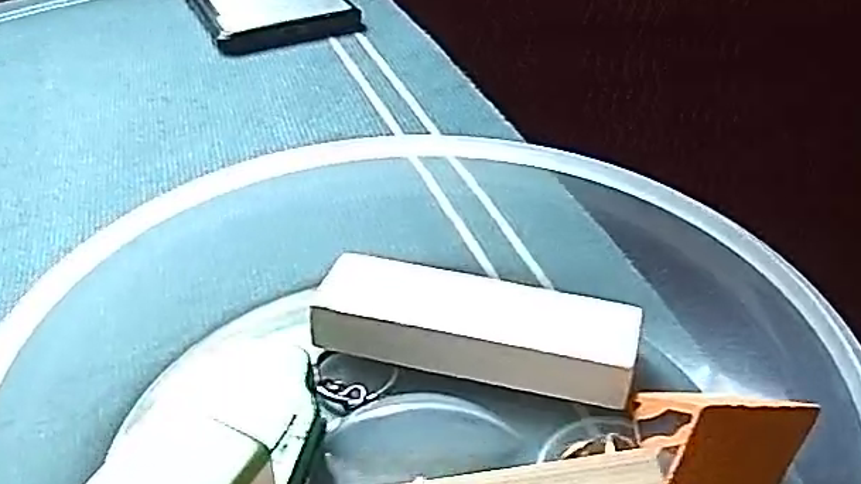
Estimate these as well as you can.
<question>Once the photo is flipped left to right, which side of the frame holds the black phone, right or left?</question>
<answer>right</answer>
<question>If the white-topped block seen at (474, 329) gets picked up only if it is not closer to the camera than the black phone, does the white-topped block seen at (474, 329) get picked up?</question>
<answer>no</answer>
<question>Would the lens need a longer focus distance for the black phone than for the white-topped block seen at (474, 329)?</question>
<answer>yes</answer>
<question>If sunlight bounced off a mirror at the black phone and landed on the white-topped block seen at (474, 329), which way in the frame would the reflected light travel, right or left?</question>
<answer>right</answer>
<question>Would the white-topped block seen at (474, 329) have a bigger row number than the black phone in an image array where row 0 is the top?</question>
<answer>yes</answer>
